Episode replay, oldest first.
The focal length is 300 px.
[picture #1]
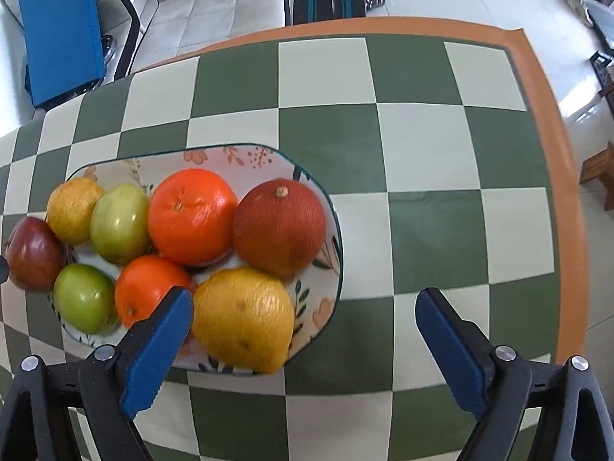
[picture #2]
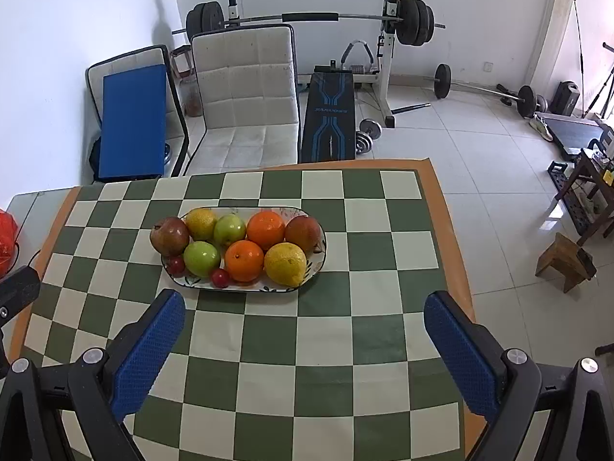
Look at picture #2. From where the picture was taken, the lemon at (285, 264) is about 41.2 cm away.
